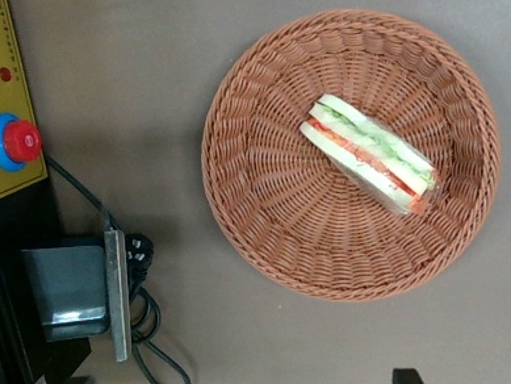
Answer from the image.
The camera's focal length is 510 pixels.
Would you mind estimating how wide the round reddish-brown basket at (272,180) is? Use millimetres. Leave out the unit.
290
